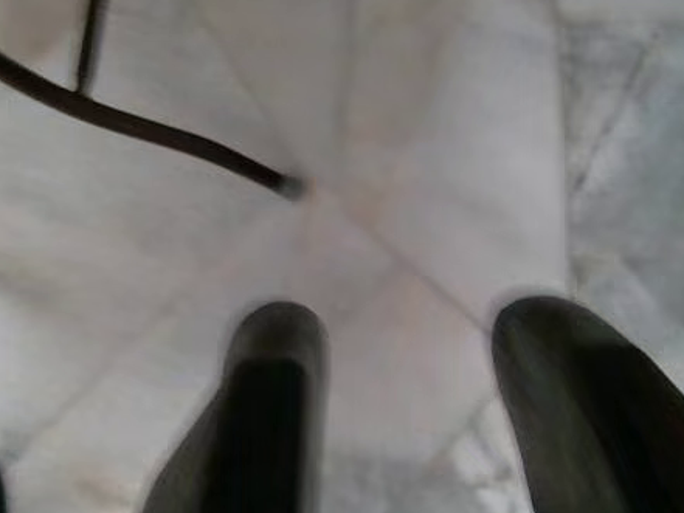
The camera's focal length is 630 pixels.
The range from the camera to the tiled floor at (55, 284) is 66.0cm.
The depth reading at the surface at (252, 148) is 71.3cm.
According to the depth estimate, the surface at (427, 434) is 65.5cm from the camera.
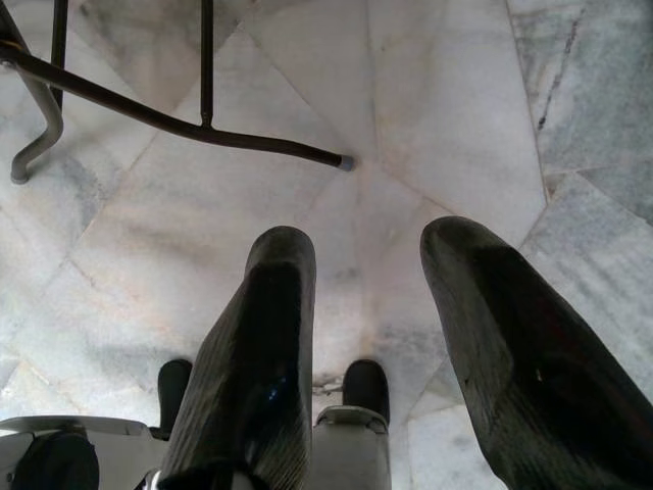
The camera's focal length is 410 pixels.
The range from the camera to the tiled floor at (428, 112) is 69.8cm.
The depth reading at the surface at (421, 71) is 70.9cm.
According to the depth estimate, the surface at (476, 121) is 68.8cm from the camera.
